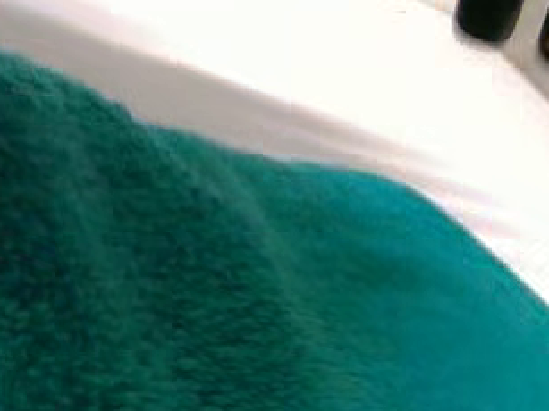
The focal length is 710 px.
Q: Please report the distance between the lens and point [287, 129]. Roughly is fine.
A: roughly 0.35 m
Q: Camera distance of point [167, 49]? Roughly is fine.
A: roughly 0.35 m
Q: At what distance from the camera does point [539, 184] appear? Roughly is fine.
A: roughly 0.50 m
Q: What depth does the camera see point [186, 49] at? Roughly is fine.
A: roughly 0.36 m
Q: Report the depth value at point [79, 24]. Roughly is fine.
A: roughly 0.32 m
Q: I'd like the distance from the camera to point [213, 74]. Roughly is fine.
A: roughly 0.35 m
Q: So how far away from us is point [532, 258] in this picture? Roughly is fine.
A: roughly 0.40 m
